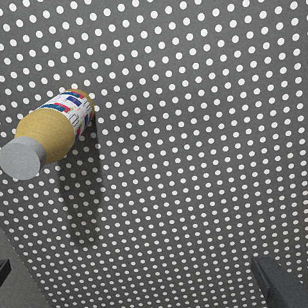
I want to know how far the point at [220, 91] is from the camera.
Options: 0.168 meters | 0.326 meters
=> 0.326 meters
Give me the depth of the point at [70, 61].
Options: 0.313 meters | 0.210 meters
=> 0.313 meters
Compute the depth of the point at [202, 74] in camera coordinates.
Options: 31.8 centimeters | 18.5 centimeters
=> 31.8 centimeters
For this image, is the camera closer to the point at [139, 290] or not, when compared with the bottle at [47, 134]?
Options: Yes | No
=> No
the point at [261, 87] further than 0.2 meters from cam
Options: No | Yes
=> Yes
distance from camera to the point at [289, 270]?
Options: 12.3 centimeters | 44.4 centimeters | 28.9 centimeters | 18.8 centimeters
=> 44.4 centimeters
